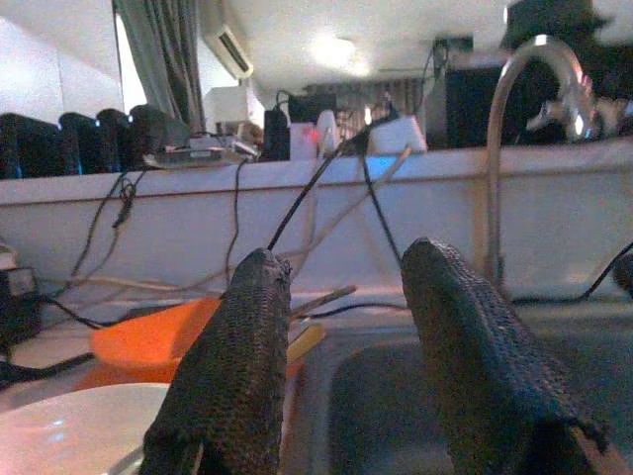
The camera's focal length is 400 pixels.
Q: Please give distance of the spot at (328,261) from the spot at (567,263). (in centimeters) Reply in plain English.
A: distance from the spot at (328,261) to the spot at (567,263) is roughly 34.8 centimeters
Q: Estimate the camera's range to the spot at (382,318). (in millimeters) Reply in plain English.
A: The spot at (382,318) is at a depth of 567 millimeters.
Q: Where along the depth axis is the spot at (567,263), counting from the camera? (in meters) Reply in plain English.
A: The spot at (567,263) is at a depth of 0.577 meters.
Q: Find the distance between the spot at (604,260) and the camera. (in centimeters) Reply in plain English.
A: The spot at (604,260) is at a depth of 57.4 centimeters.
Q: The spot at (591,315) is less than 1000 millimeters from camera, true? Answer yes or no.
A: Yes
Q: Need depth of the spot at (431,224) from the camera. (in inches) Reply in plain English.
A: The estimated depth of the spot at (431,224) from the camera is 22.4 inches.
